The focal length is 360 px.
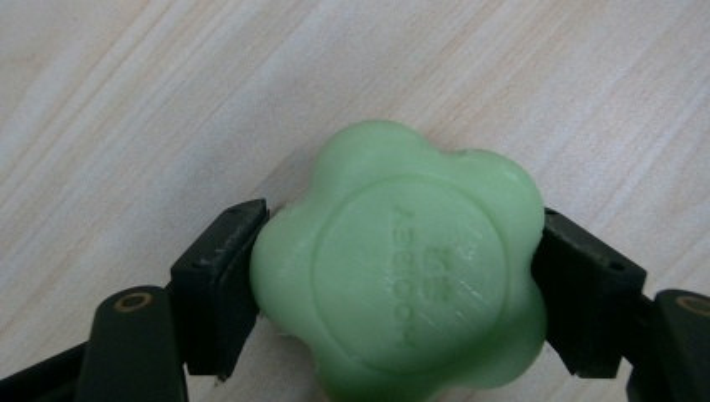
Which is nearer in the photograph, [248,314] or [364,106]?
[248,314]

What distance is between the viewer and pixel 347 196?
0.067 meters

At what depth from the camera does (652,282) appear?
106mm

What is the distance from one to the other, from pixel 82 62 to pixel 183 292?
8.8 centimetres

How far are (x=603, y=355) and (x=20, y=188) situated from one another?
15.5cm

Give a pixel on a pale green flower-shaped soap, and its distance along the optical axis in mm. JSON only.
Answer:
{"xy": [402, 272], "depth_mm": 67}

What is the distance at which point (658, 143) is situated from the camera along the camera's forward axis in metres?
0.106

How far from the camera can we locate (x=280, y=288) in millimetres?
68

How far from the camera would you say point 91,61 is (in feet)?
0.355

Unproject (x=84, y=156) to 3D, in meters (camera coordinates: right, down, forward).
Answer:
(-0.081, -0.013, 0.108)

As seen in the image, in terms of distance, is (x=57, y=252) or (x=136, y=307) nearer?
(x=136, y=307)

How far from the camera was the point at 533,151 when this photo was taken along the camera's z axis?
107 millimetres

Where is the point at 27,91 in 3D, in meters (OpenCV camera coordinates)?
(-0.098, -0.033, 0.108)

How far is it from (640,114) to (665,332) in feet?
0.250

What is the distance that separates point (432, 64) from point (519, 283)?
0.068 meters

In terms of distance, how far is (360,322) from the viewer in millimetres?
67

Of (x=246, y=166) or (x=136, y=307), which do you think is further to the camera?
(x=246, y=166)

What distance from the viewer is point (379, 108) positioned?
0.352ft
